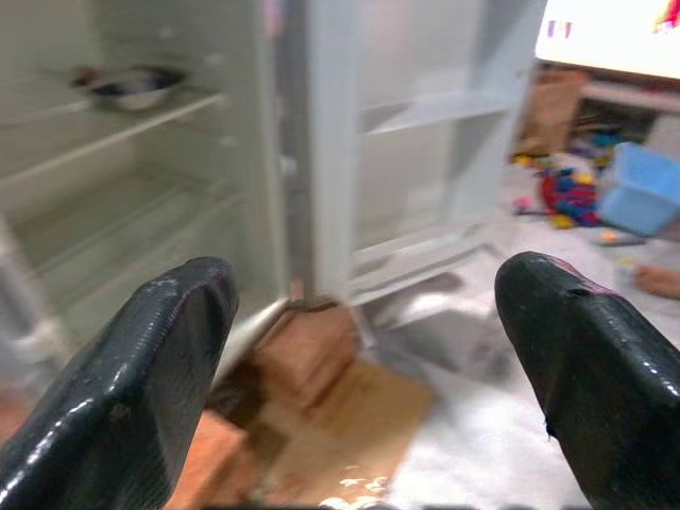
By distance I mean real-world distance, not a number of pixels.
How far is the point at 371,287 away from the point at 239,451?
373 millimetres

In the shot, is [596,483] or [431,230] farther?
[431,230]

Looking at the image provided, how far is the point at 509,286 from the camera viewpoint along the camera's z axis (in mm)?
96

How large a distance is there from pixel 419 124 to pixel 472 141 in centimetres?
21.1

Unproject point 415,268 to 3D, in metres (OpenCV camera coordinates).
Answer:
(0.155, 0.030, 0.902)

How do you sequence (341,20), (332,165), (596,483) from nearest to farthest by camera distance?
(596,483) → (341,20) → (332,165)

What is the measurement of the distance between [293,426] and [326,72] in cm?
71.5

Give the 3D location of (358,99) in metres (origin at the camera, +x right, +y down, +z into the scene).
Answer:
(0.024, -0.214, 0.602)

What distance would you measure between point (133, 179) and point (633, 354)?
37.32 inches

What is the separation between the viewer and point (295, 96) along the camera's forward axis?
2.121ft

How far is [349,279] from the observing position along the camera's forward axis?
2.663 feet

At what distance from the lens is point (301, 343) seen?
882mm

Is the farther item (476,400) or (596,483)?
(476,400)

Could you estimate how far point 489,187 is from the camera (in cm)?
89.5

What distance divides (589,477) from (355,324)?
103.1 cm

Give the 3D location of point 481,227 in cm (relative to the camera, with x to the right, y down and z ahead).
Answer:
(30.6, -5.7, 94.6)

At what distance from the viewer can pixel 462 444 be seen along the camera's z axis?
912mm

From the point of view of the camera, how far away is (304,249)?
82.7cm

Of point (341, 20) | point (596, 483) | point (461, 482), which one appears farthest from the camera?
point (461, 482)

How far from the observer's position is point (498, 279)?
0.335 ft

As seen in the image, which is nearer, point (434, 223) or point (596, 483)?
point (596, 483)

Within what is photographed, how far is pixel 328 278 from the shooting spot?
0.837 meters

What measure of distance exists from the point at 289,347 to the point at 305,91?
0.490 meters
